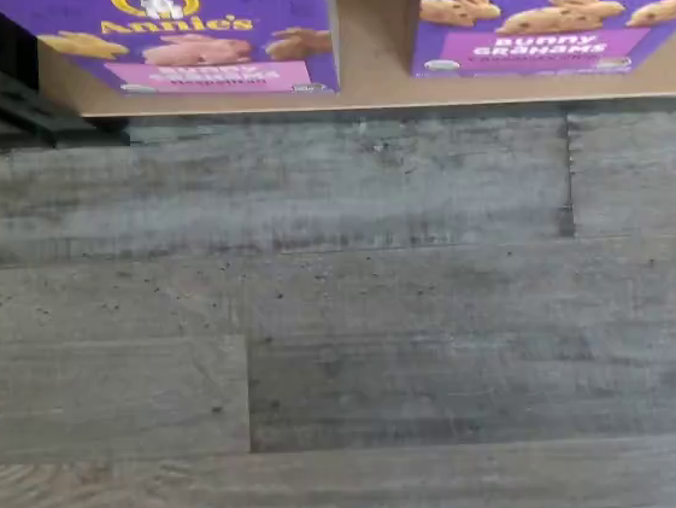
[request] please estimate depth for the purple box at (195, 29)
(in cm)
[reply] 33.1 cm.
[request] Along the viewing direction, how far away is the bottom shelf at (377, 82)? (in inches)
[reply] 18.3 in.
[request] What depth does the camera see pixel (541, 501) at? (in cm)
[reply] 50.8 cm.
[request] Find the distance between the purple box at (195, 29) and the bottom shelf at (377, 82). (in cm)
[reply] 16.1 cm.
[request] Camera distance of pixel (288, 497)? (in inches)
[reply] 20.5 in.
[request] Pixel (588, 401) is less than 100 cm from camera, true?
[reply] Yes.
